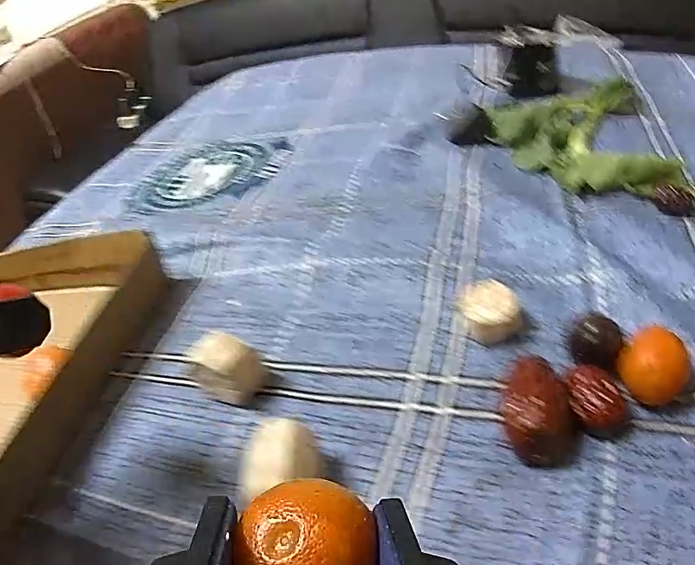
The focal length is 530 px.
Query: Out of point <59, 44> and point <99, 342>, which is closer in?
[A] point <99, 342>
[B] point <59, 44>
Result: A
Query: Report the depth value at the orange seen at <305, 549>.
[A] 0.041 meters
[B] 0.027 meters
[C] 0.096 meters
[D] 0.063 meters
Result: C
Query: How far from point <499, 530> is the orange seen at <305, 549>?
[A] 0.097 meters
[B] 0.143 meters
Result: A
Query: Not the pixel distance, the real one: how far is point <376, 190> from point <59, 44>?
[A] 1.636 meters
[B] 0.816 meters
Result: A
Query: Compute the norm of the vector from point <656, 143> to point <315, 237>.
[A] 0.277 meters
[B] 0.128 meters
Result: A
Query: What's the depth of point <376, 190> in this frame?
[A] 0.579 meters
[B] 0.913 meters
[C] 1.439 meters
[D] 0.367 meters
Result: D
